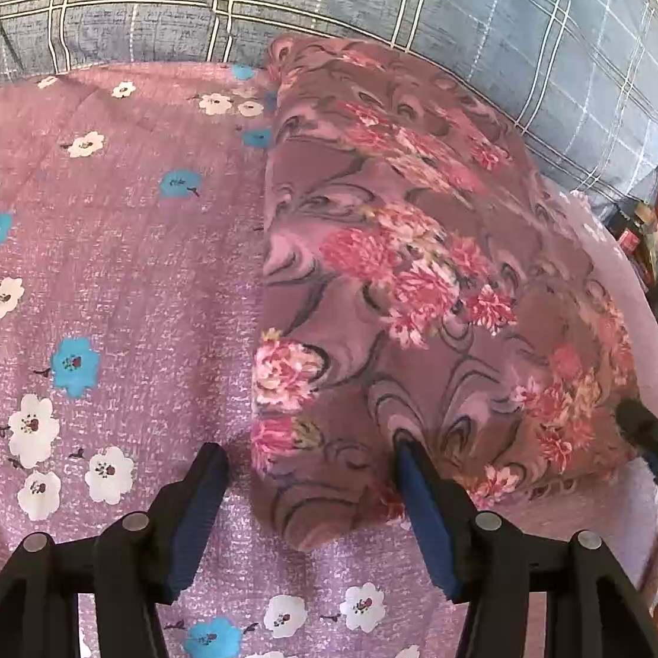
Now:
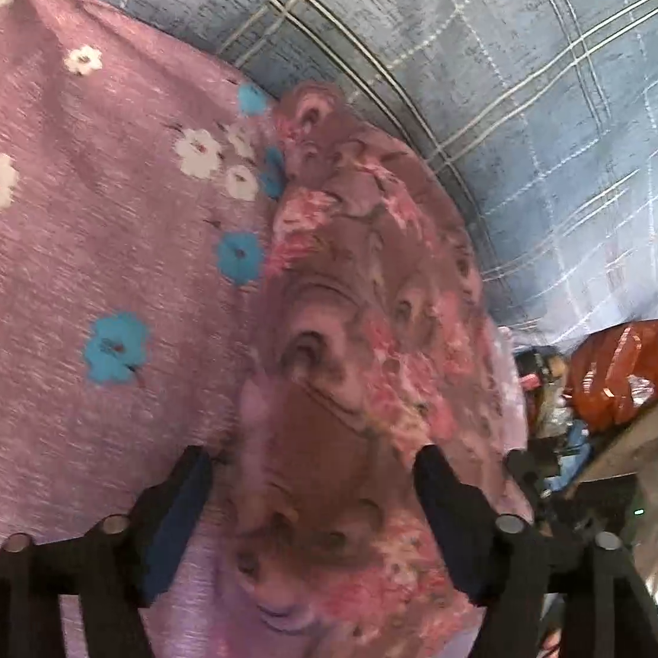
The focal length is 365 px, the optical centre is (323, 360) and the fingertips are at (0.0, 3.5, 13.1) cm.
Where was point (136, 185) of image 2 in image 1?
[178, 125]
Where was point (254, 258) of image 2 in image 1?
[269, 137]
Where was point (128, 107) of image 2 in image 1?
[160, 98]
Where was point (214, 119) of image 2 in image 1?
[221, 88]
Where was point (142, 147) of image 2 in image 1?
[176, 111]
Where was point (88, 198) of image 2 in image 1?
[149, 134]
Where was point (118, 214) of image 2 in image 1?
[170, 137]
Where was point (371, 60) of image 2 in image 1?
[302, 13]
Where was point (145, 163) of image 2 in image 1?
[181, 116]
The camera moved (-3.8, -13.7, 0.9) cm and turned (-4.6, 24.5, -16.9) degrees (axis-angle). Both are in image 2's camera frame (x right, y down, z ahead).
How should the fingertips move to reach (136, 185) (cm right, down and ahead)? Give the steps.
In image 1: (178, 125)
Lens distortion: too large to triangulate
Depth by eye ~ 12.9 cm
Right of the camera ~ -8.1 cm
Down from the camera ~ -7.6 cm
Offset = (right, down, depth) - fingertips = (-8.1, -7.6, 12.9) - (0.0, 3.5, 13.1) = (-8.1, -11.1, -0.2) cm
Between the fingers? no
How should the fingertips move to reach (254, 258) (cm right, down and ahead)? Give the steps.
In image 1: (269, 137)
Lens distortion: too large to triangulate
Depth by eye ~ 17.5 cm
Right of the camera ~ -3.5 cm
Down from the camera ~ -5.1 cm
Offset = (right, down, depth) - fingertips = (-3.5, -5.1, 17.5) - (0.0, 3.5, 13.1) = (-3.5, -8.6, 4.4) cm
Between the fingers? no
